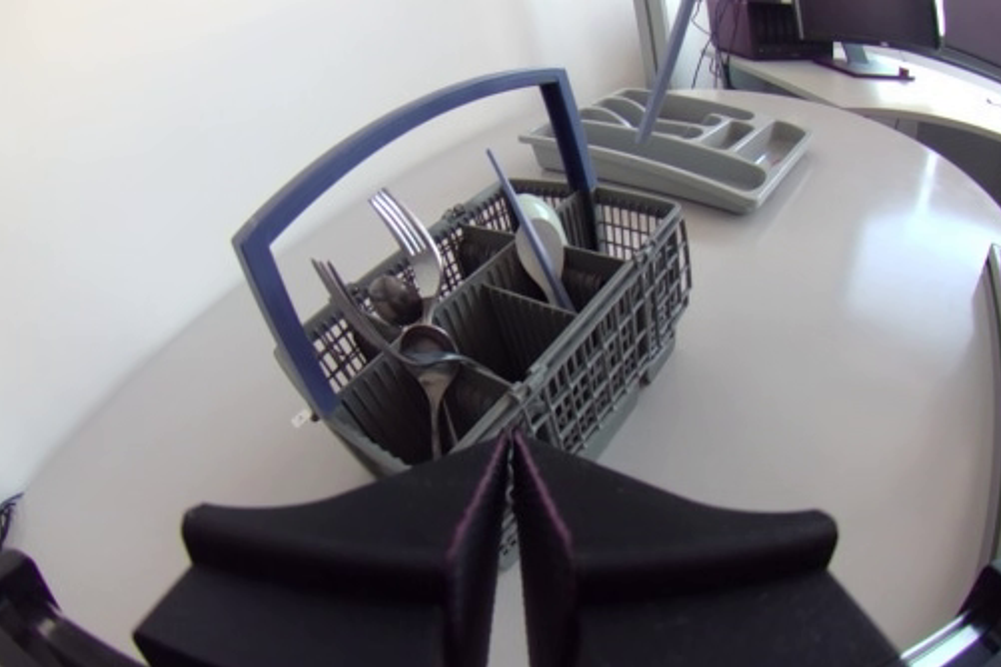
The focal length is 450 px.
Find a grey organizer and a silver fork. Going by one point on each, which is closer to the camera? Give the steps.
Grey organizer: pixel (716, 158), depth ≈ 48.6 cm
Silver fork: pixel (404, 226), depth ≈ 21.2 cm
Compare the depths: 21.2 < 48.6
Closer: silver fork
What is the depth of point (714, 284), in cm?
37.2
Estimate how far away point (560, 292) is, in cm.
26.1
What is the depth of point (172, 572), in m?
0.258
